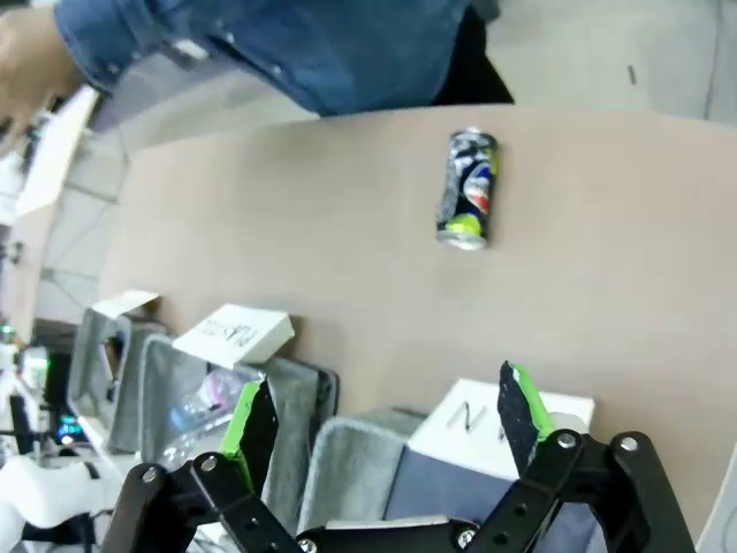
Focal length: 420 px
Q1. Give the depth of the spot at x=589, y=60 relative to the camera.
[A] 4.0 feet
[B] 6.6 feet
A1. A

Q2. Would you say the spot at x=561, y=298 lies more than 0.73 feet from where the camera is?
[A] Yes
[B] No
A2. A

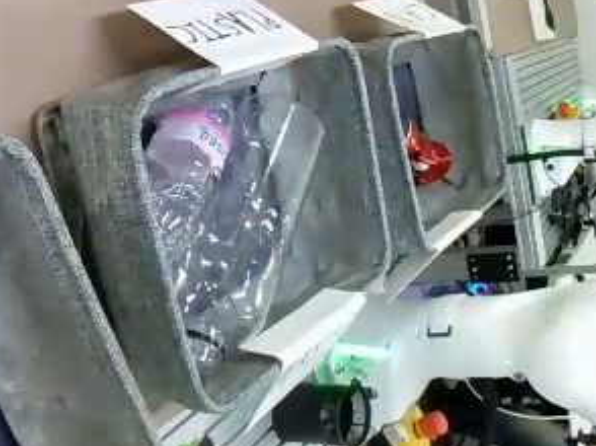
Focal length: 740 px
Q3. Give the depth of the spot at x=33, y=276 relative to the camera.
[A] 0.9 feet
[B] 0.6 feet
[C] 1.3 feet
A3. C

Q4. Would you say the spot at x=203, y=236 lies more than 2.9 feet from where the camera is?
[A] No
[B] Yes
A4. A

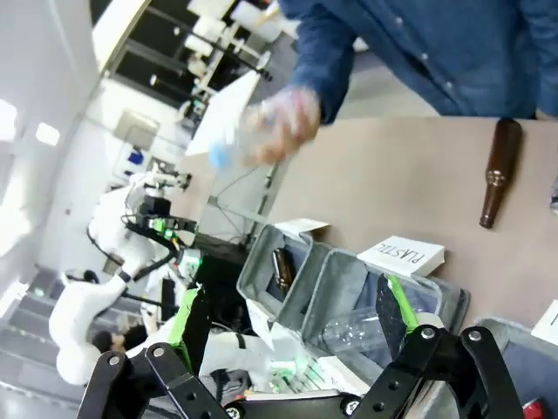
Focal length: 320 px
Q5. Give the depth of the spot at x=293, y=300 relative to the camera.
[A] 2.3 feet
[B] 4.1 feet
[C] 12.9 feet
[D] 7.3 feet
A5. A

Q6. Would you say the spot at x=137, y=76 lies more than 7 feet from where the camera is?
[A] Yes
[B] No
A6. A

